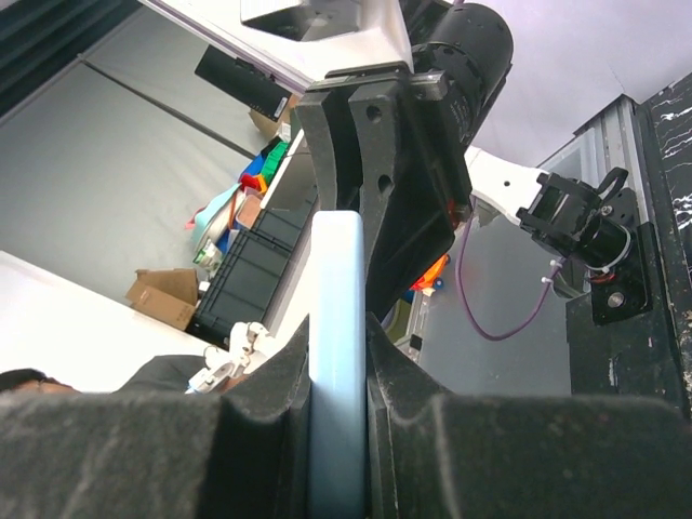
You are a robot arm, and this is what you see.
What's the range from the camera to the spot at pixel column 38, row 345 in centimetres? Round it. Spell it out.
=> one hundred ninety-seven centimetres
What's farther from the viewpoint: the spot at pixel column 134, row 240 or the spot at pixel column 654, row 356?
=> the spot at pixel column 134, row 240
Let me know the depth of the spot at pixel column 121, row 100. Give it in centimetres. Round it. Spell it out.
=> two hundred ninety-six centimetres
Give me the range from the camera to the spot at pixel column 56, row 333. Give it in centimetres. Round it. Spell it out.
=> two hundred two centimetres
At what distance from the camera does the spot at pixel column 21, row 243 appear in centimetres? Round it. Spell it out.
=> two hundred thirty centimetres
